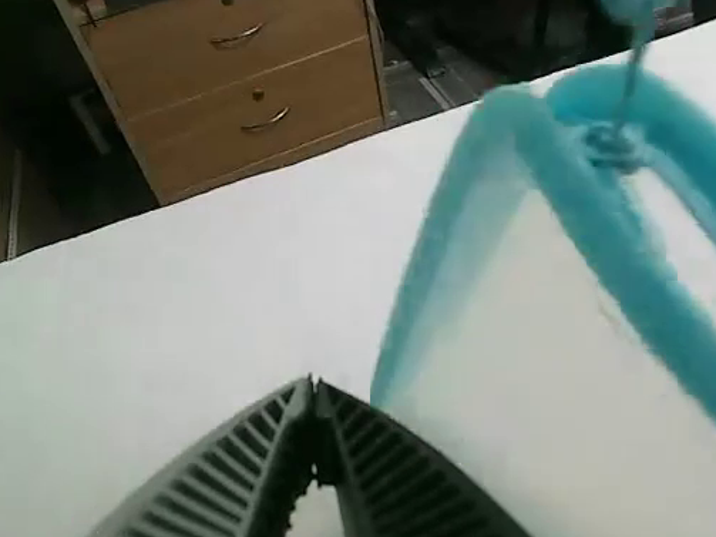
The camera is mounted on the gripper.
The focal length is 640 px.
camera depth of pixel x=103, y=103 ... 1713 mm.
lens-to-pixel x=217, y=50 distance ... 1132 mm.
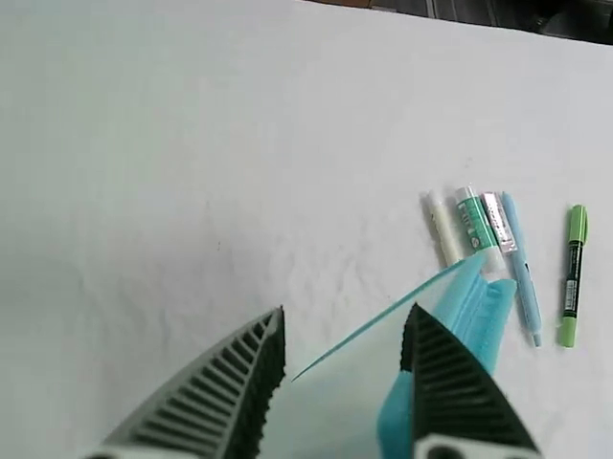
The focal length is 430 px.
camera depth of pixel x=36, y=86 ... 376 mm.
lens-to-pixel x=550, y=155 distance ... 445 mm.
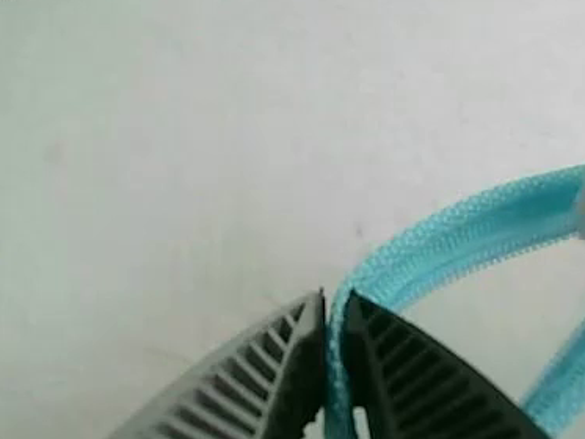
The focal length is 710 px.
camera depth of pixel x=557, y=279 ... 319 mm.
lens-to-pixel x=121, y=159 distance ... 401 mm.
